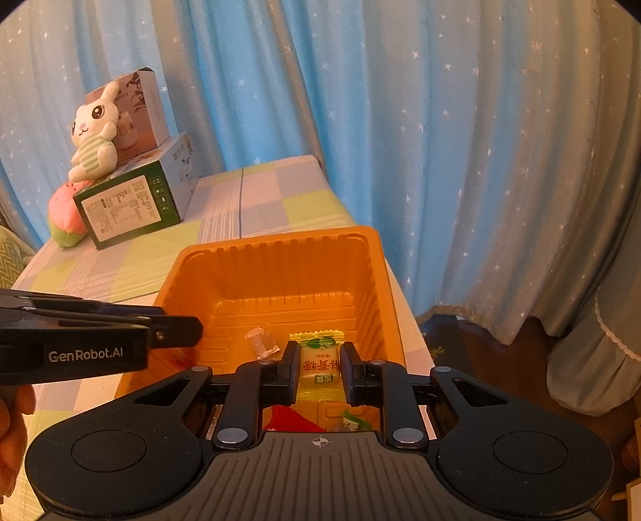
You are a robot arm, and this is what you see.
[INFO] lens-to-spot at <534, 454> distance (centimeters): 4.2
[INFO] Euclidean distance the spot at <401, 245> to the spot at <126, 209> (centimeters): 73.0
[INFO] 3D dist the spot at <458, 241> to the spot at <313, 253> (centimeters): 76.5
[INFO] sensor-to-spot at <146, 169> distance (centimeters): 42.6
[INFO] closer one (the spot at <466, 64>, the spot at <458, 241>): spot at <466, 64>
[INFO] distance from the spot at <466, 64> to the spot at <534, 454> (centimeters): 79.0
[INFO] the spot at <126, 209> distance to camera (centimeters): 45.6
